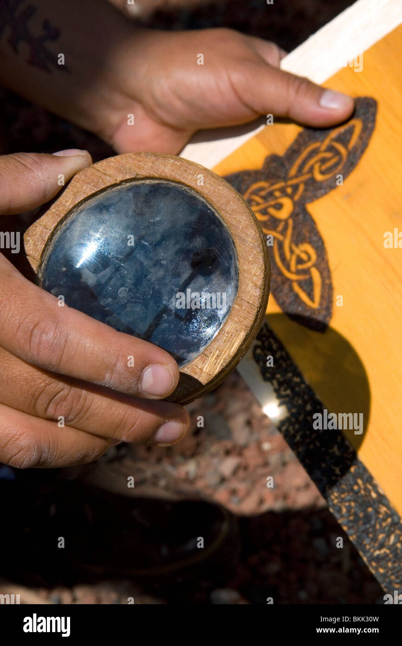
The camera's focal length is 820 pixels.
### How far is the wooden lens frame from where the picture was taken in centimeters?
27.6 centimetres or so.

### The spot at (x=356, y=339) — depth in centimeters?
Depth: 34.1 centimetres.

### Camera distance of the magnifying lens in centimeters?
27.6 centimetres or so.

### Estimate the distance from the camera to the spot at (x=327, y=254). Measure in centimeters.
That's 35.1 centimetres.

### If I drew a straight line from the spot at (x=327, y=254) to the magnifying lens at (x=159, y=261), how long would it be in centimeters?
Around 10.1 centimetres, point to point.

